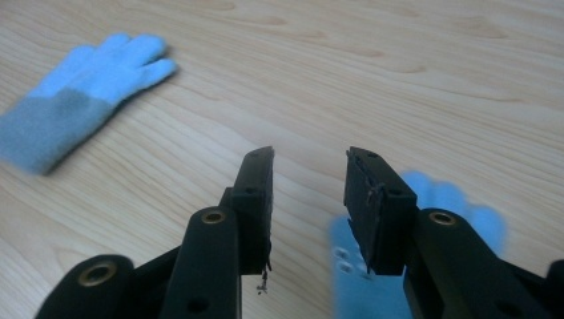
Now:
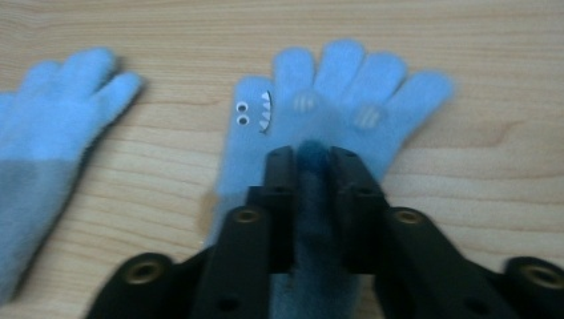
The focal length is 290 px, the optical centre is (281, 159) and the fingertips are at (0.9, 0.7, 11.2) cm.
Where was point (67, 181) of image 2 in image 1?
[103, 115]
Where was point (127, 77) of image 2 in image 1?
[167, 62]
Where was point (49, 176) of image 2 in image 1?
[95, 108]
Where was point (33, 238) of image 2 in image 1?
[72, 142]
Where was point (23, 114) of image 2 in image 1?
[94, 64]
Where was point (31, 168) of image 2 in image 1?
[86, 99]
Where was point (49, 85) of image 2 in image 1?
[118, 51]
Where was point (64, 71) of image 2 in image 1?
[130, 45]
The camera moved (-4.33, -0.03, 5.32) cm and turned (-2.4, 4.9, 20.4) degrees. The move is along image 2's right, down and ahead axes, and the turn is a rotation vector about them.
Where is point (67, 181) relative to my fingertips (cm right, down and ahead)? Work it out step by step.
In image 1: (103, 115)
Lens distortion: small
Without the rotation = (103, 115) rotated by (2.4, -4.9, -20.4) degrees = (60, 173)
Disparity in y = 173 - 181 = -8 px, too small to triangulate
Estimated depth ≈ 13.0 cm
Right of the camera = (x - centre x) × depth / focal length = (67 - 281) × 13.0 / 290 = -9.6 cm
Down from the camera = (y - centre y) × depth / focal length = (181 - 159) × 13.0 / 290 = 1.0 cm
Offset = (right, down, depth) - fingertips = (-9.6, 1.0, 13.0) - (0.9, 0.7, 11.2) = (-10.5, 0.3, 1.8) cm
Between the fingers? no
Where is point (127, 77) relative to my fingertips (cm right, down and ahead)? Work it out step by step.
In image 1: (167, 62)
Lens distortion: small
Without the rotation = (167, 62) rotated by (2.4, -4.9, -20.4) degrees = (105, 97)
Disparity in x = 105 - 127 = -22 px
Pixels from centre = 105 - 281 = -176 px
Depth = (focal length × move right - pixels from centre × move ahead) / disparity = (290 × (-4.33) - (-176) × 5.32) / (-22) = (-1255.7 - (-936.32)) / (-22) = -319.38 / (-22) = 14.5 cm
Right of the camera = (x - centre x) × depth / focal length = (127 - 281) × 14.5 / 290 = -7.7 cm
Down from the camera = (y - centre y) × depth / focal length = (77 - 159) × 14.5 / 290 = -4.1 cm
Offset = (right, down, depth) - fingertips = (-7.7, -4.1, 14.5) - (0.9, 0.7, 11.2) = (-8.6, -4.8, 3.3) cm
Between the fingers? no
